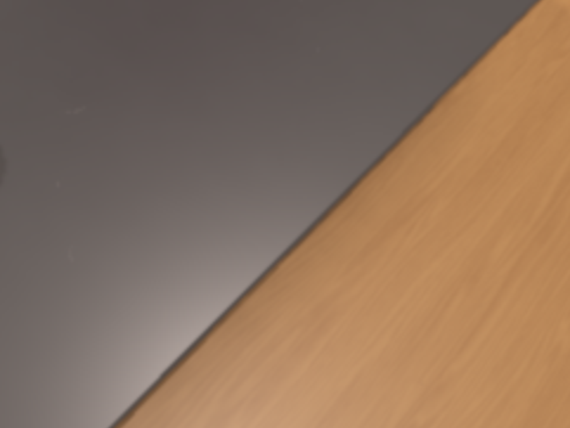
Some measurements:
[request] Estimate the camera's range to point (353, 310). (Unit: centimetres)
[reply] Maybe 111.5 cm.
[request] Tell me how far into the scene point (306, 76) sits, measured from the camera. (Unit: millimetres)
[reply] I'd say 452 mm.
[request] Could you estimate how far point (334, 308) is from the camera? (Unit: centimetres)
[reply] Roughly 110.7 cm.
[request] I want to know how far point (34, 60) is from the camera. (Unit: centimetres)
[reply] 40.0 cm or so.
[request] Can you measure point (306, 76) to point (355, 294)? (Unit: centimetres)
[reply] Around 71.5 cm, point to point.
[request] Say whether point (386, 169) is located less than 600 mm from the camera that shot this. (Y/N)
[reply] N
